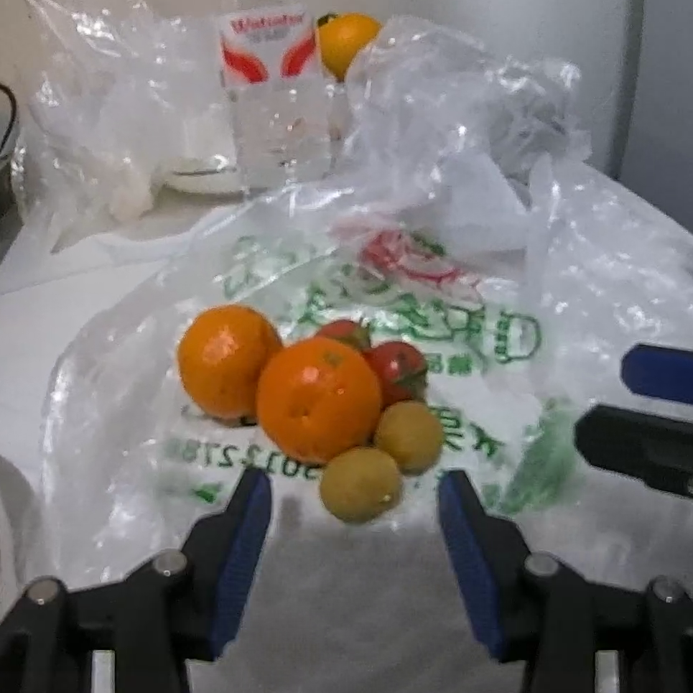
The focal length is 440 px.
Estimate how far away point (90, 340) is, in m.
0.142
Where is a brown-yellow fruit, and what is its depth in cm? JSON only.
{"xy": [408, 434], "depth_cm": 15.0}
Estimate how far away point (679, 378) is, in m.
0.117
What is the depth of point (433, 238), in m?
0.207
